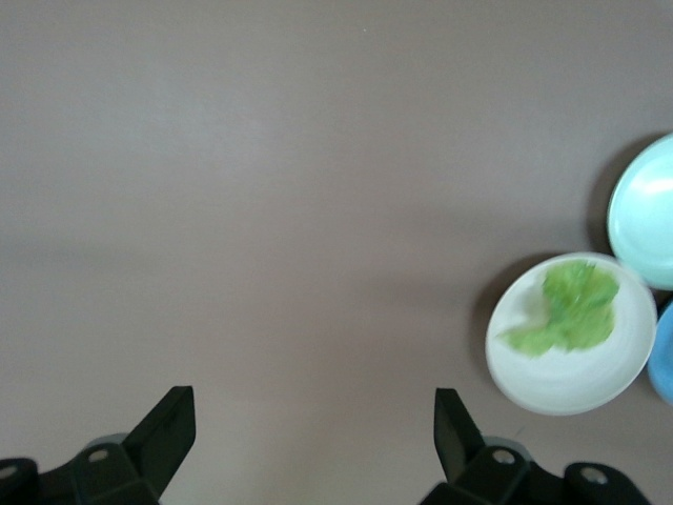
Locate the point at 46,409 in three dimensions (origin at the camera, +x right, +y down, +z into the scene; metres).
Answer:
(-0.429, 0.223, 0.591)

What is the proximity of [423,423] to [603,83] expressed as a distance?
1.681 ft

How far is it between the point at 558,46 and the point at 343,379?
1.680ft

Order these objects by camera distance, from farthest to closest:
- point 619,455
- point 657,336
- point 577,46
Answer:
point 619,455 > point 657,336 > point 577,46

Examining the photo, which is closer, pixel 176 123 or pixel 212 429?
pixel 176 123

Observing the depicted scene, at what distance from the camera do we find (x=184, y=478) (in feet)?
2.02

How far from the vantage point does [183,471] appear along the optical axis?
0.61 metres

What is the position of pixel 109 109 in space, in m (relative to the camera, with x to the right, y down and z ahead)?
(-0.286, -0.183, 0.503)

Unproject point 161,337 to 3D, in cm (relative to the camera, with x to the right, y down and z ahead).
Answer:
(-25.0, 11.2, 56.8)

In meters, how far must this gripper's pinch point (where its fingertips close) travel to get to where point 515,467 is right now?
0.09

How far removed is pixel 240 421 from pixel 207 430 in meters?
0.05

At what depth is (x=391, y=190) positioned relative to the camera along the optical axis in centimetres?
52.6

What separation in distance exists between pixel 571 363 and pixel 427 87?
42.7cm

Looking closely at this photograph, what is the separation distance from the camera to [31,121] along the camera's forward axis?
506mm

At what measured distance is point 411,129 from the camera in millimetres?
510

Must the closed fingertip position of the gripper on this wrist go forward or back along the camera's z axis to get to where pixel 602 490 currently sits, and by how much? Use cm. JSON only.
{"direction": "back", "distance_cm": 7.4}

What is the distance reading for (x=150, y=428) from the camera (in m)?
0.12

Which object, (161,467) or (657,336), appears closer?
(161,467)

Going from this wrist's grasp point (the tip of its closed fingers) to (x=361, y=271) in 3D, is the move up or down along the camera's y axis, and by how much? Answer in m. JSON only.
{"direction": "up", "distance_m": 0.042}

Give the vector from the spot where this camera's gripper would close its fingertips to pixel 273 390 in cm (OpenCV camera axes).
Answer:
(-8.5, 13.1, 42.2)

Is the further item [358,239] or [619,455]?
[619,455]

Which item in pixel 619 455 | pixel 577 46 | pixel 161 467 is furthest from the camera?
pixel 619 455

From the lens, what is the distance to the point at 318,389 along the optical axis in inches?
23.09

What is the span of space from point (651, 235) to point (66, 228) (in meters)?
0.77

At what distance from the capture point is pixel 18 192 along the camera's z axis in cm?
52.4

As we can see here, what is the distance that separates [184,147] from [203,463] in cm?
46.1

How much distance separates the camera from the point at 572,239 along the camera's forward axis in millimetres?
541
